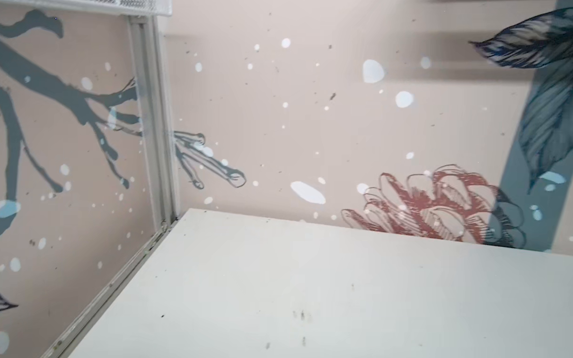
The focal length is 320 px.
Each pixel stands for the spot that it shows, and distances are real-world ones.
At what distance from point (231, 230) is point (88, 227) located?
0.23m

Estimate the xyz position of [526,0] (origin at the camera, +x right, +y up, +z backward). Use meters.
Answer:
(0.292, 0.207, -0.477)

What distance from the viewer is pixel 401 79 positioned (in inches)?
20.34

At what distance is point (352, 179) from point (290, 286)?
0.22m

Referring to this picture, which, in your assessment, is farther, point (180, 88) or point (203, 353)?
point (180, 88)

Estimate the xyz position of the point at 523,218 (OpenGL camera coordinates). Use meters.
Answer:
(0.351, -0.059, -0.558)

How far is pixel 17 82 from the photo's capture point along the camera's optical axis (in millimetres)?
293

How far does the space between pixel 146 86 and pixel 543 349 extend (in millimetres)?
603

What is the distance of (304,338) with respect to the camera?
13.75 inches

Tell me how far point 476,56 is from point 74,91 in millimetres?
537

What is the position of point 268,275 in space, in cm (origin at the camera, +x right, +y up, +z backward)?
(-2.8, -12.5, -43.8)

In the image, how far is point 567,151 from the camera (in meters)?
0.53

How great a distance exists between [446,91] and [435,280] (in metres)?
0.25

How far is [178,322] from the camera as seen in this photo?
0.35 meters

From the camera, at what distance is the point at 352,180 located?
0.57 meters

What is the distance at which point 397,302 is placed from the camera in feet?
1.37

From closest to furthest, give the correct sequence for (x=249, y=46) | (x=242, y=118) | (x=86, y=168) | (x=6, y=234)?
(x=6, y=234) < (x=86, y=168) < (x=249, y=46) < (x=242, y=118)

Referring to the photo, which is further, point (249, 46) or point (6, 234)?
point (249, 46)

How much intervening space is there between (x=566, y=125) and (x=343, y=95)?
0.964ft

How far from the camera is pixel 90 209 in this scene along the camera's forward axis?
0.41m

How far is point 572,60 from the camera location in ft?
1.62

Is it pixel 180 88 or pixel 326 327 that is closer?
pixel 326 327

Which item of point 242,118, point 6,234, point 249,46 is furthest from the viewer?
point 242,118
